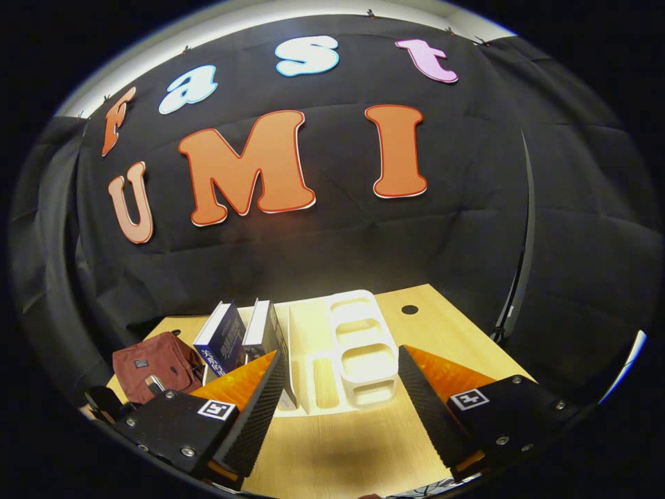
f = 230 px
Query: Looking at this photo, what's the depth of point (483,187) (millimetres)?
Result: Close to 567 millimetres.
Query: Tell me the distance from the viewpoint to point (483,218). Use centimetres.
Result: 60.9 centimetres, roughly.
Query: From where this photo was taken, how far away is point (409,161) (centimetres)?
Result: About 51.7 centimetres.
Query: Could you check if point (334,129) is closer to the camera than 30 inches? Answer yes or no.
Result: yes
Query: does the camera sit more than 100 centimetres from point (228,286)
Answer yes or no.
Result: no
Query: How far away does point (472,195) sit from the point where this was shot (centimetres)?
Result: Point (472,195) sits about 57.7 centimetres away.
